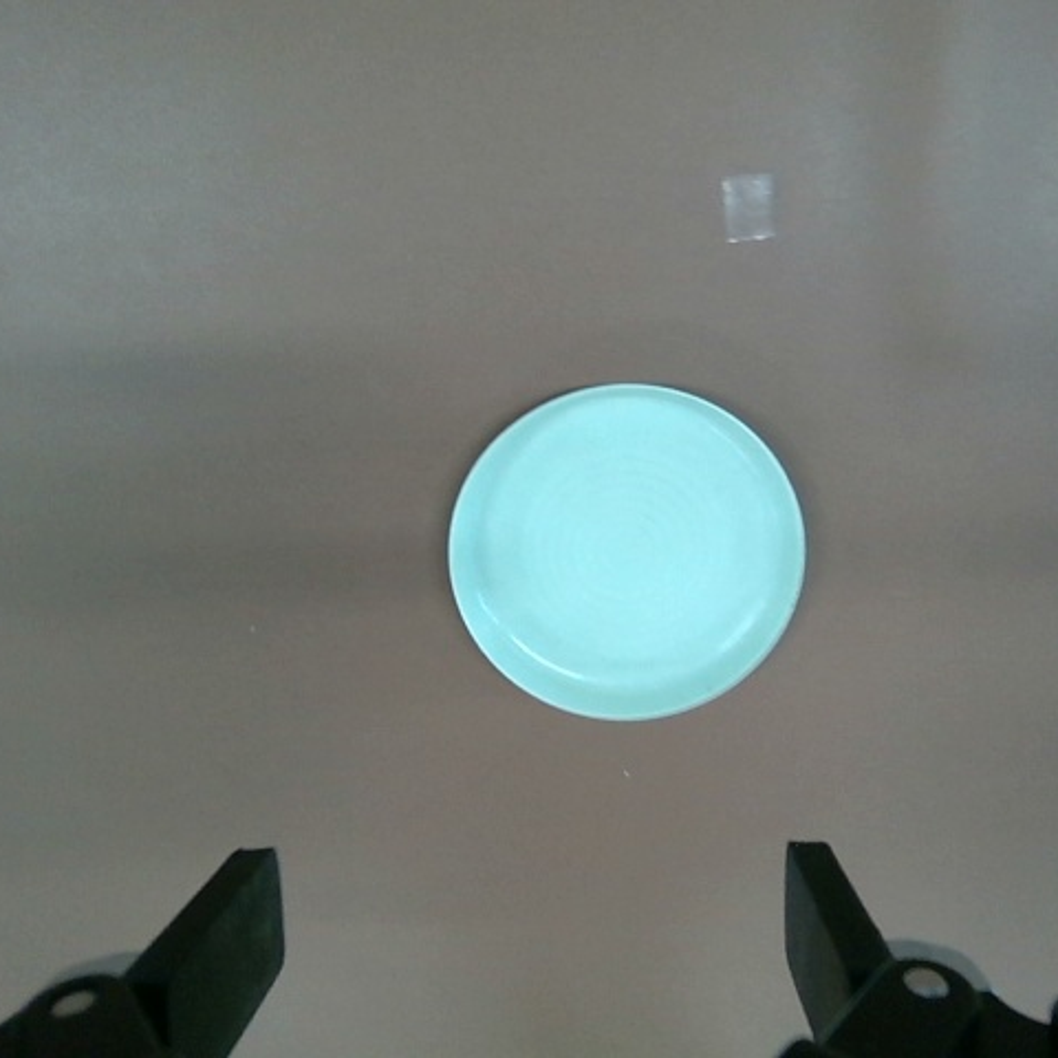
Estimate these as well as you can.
the plate width, estimated ... 186 mm
range to the plate ... 458 mm
